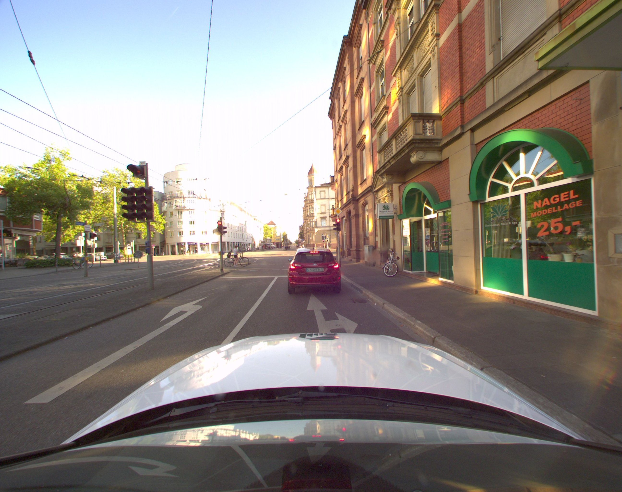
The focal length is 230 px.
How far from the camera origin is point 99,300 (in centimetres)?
661

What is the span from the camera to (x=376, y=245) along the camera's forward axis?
13.9 m

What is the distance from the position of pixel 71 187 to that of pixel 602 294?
41110 mm

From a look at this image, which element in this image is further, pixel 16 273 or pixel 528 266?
pixel 16 273

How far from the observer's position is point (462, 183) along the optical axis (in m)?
6.39

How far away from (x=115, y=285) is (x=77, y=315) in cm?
553

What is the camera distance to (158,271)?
49.8ft

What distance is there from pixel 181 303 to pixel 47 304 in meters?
3.79

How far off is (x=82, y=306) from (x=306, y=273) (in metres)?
5.87

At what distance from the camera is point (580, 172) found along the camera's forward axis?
12.4 ft

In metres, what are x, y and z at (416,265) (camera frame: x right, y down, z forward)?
(4.16, 0.83, 9.61)

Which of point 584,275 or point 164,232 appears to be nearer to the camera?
point 584,275

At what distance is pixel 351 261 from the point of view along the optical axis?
1841 centimetres

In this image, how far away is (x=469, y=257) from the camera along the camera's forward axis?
20.5 ft

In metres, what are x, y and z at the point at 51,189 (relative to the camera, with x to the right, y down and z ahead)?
(-26.73, -5.51, 23.59)

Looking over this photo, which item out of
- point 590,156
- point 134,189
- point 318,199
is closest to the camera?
point 590,156

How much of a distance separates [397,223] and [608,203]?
7.01 meters

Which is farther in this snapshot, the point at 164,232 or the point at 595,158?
the point at 164,232

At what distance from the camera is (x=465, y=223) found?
632cm

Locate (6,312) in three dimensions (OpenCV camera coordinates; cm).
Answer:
(-754, 164, 568)

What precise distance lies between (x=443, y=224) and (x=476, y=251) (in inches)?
60.0

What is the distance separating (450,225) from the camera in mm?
6940

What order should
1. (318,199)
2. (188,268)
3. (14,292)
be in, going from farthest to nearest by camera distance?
(318,199)
(188,268)
(14,292)
